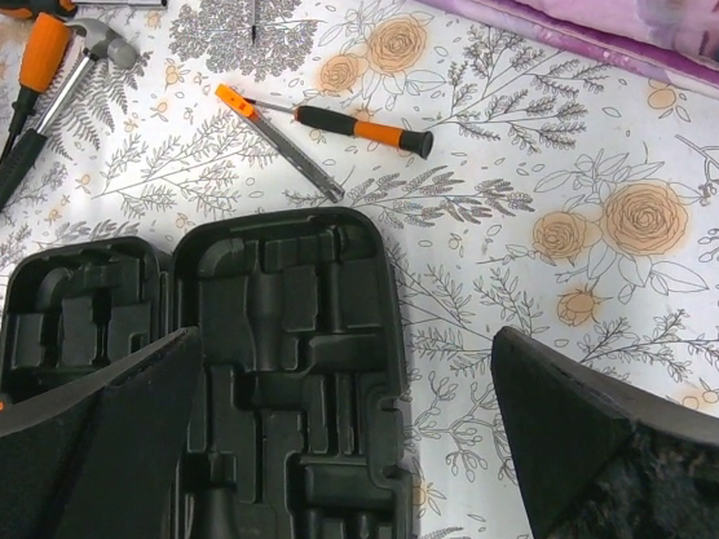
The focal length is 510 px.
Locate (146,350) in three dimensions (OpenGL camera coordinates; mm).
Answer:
(-52, -20, -121)

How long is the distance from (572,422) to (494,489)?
19.2cm

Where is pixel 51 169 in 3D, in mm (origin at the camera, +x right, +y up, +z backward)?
(-259, 84, -416)

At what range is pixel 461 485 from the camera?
27.0 cm

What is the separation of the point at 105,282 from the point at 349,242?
0.193m

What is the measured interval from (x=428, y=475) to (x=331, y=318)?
0.101 m

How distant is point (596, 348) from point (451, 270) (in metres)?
0.085

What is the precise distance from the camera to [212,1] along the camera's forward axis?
384 millimetres

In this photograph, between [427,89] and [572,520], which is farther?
[427,89]

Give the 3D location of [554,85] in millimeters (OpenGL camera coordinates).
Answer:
(110, 103, -288)

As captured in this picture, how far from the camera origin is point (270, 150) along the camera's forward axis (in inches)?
13.57

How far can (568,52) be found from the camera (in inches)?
11.34

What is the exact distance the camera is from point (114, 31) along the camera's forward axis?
1.320 feet

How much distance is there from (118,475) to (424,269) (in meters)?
0.221

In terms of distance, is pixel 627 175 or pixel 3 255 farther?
pixel 3 255

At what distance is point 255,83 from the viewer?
0.358m

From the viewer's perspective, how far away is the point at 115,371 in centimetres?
10.6

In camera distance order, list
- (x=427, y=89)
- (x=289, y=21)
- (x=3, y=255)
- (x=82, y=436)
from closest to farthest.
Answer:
(x=82, y=436) < (x=427, y=89) < (x=289, y=21) < (x=3, y=255)

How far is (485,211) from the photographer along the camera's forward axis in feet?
0.949

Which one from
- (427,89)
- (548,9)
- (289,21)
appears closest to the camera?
(548,9)

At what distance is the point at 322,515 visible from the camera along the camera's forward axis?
0.271 meters

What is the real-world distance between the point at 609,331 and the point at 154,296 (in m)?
0.265

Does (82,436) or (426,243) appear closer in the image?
(82,436)
